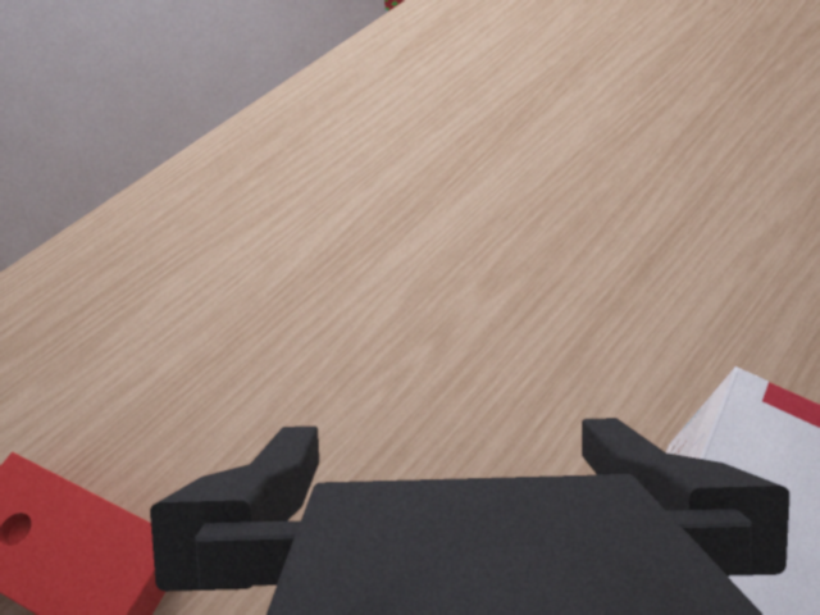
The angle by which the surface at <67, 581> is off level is 0°.
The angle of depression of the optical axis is 57°.
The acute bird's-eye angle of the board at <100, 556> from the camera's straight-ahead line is 61°.
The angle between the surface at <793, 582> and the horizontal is 0°.
